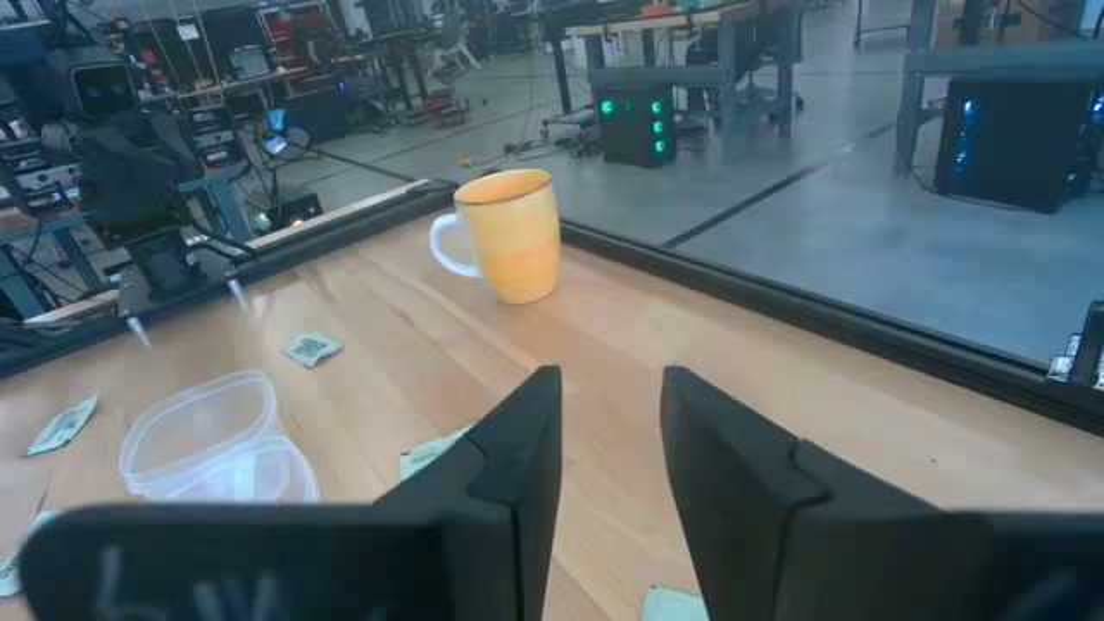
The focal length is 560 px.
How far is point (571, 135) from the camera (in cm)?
412.3
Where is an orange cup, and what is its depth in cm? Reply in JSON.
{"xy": [508, 216], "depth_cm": 46.5}
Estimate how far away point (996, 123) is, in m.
2.50
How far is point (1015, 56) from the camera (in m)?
2.40
